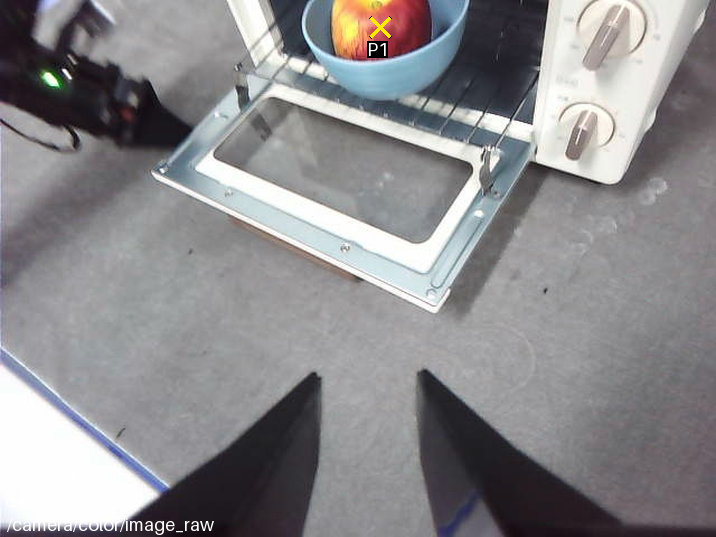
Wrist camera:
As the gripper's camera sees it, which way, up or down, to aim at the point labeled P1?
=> up
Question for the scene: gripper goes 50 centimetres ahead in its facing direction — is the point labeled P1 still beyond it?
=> no
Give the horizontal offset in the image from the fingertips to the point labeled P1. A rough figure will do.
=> right 1 centimetre
